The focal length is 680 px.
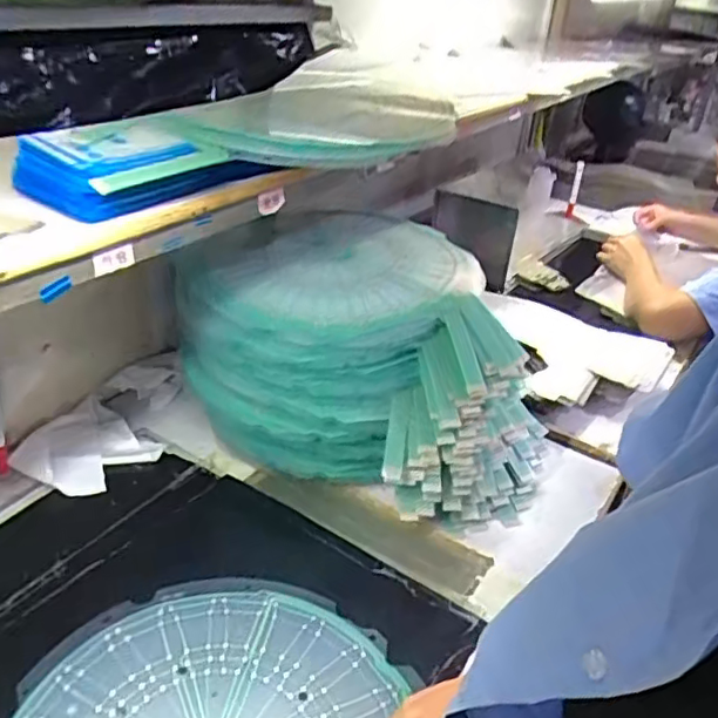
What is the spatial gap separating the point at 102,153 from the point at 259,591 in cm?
44.1

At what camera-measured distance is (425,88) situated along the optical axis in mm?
1234

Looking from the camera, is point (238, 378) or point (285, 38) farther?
point (238, 378)

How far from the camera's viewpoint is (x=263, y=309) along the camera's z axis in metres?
0.76

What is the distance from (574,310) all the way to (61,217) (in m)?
0.99

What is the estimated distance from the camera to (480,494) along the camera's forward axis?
79.1 centimetres

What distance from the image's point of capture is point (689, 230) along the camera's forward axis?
1.46 metres

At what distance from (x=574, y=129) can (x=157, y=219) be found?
5.840ft

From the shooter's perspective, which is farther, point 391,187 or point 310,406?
point 391,187

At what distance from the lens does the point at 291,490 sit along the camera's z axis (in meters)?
0.82

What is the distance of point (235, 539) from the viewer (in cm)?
74.6

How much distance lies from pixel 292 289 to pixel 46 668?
0.45m

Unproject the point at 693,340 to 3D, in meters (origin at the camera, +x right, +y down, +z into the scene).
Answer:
(0.547, -0.030, 1.104)

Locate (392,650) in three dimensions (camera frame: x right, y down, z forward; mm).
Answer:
(32, 277, 643)

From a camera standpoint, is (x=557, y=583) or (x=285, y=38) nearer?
(x=557, y=583)

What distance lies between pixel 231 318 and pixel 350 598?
1.075 feet

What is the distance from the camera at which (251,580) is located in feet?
2.30

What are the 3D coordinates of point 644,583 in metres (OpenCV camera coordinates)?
(0.113, 0.089, 0.268)

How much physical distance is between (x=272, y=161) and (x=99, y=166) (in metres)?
0.14

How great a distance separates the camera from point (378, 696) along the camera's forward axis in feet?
1.97

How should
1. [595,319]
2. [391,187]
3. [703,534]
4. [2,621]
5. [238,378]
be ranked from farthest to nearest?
1. [391,187]
2. [595,319]
3. [238,378]
4. [2,621]
5. [703,534]

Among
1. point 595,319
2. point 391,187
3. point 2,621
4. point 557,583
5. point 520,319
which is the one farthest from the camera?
point 391,187

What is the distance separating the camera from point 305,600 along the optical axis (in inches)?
27.03
